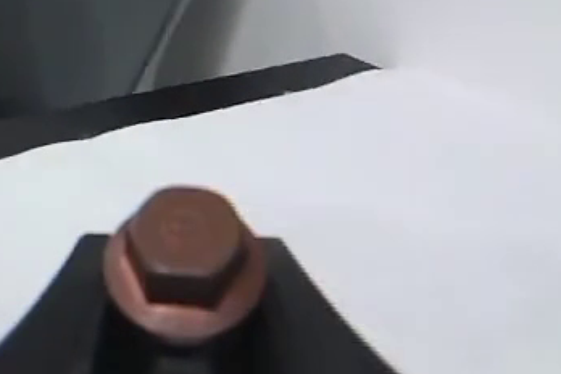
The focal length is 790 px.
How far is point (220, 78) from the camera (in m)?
0.74
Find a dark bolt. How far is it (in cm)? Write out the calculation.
Position in the image: (182, 239)
Edges: (125, 241), (246, 251)
Apparent size = sqrt((246 - 125)^2 + (251 - 241)^2) = 121 px
Real size: about 1.5 cm
Distance = focal length * real size / apparent size = 790 * 1.5 / 121 = 9.8 cm
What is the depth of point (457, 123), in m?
0.69
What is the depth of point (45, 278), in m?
0.43
